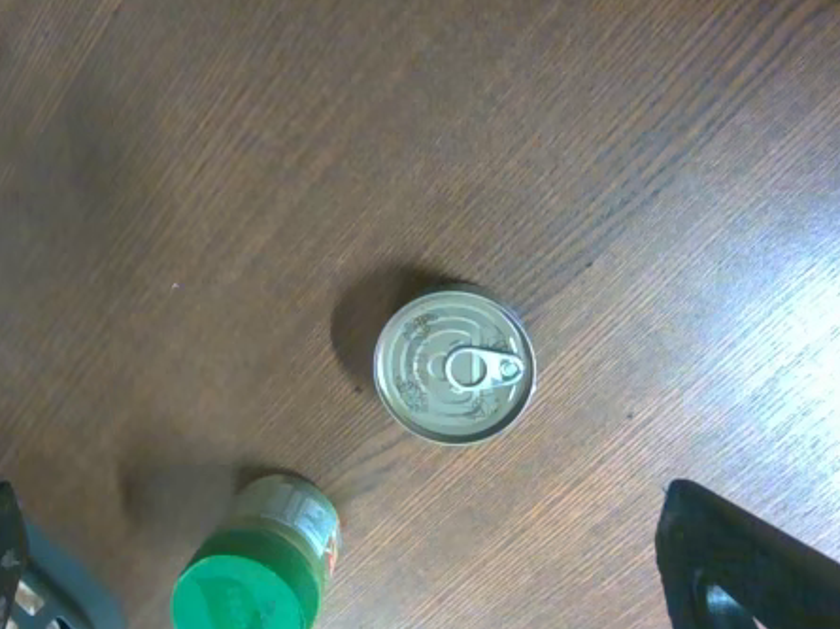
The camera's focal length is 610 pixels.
Q: need to line the fingers up with the tin can at (453, 359), which way, left or right? Use a full sentence.
A: From the hand's current position, the tin can at (453, 359) is to the right.
Q: Tell me how the hand must move, in its own frame, to be at the green-lidded jar at (252, 582). Report lengths in m. Use a full sentence.
A: Using the gripper's own axes, the move from the fingertips to the green-lidded jar at (252, 582) is 0.043 meters to the left, 0.163 meters down and 0.122 meters forward.
Q: How far in the gripper's pointing direction does the tin can at (453, 359) lie beyond the fingertips? Report lengths in m. Use a full sentence.
A: The gripper's remaining advance to be level with the tin can at (453, 359) is 0.180 meters.
